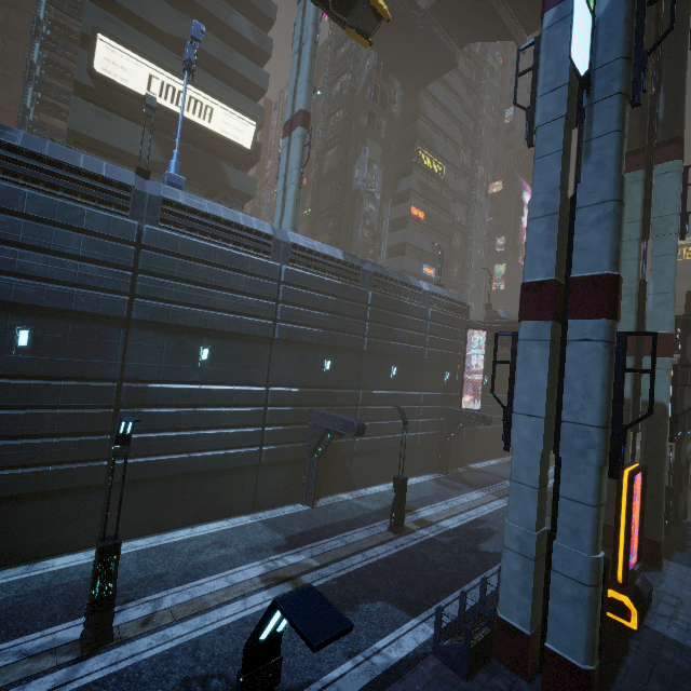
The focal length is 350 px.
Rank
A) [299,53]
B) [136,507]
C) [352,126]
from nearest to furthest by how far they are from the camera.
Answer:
1. [136,507]
2. [299,53]
3. [352,126]

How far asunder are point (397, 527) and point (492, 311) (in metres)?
25.1

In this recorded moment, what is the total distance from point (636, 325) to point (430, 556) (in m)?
14.2

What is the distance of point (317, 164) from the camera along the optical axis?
38.7m

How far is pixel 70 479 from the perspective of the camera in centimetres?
1176

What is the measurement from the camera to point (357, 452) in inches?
816

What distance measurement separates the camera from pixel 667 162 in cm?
1589

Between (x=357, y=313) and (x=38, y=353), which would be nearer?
(x=38, y=353)

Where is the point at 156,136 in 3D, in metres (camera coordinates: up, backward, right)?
(14.15, -23.41, -12.84)

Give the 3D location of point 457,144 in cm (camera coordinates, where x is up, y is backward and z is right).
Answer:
(2533, -4347, 1406)

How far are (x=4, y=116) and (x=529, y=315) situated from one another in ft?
187

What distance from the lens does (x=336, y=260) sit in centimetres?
1958

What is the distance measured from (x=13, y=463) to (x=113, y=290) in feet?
20.5

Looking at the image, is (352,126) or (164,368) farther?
(352,126)

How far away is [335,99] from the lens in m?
39.9

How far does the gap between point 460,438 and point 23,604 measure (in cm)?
2570

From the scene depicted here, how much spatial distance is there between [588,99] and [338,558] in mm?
16495

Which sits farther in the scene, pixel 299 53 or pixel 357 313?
pixel 299 53

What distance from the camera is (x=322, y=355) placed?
18797 mm

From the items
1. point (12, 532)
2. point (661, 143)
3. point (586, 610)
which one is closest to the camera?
point (586, 610)

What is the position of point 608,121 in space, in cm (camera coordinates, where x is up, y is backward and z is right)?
(555, -856, 652)

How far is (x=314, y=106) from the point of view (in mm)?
43312

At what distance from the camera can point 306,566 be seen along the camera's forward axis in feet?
41.1
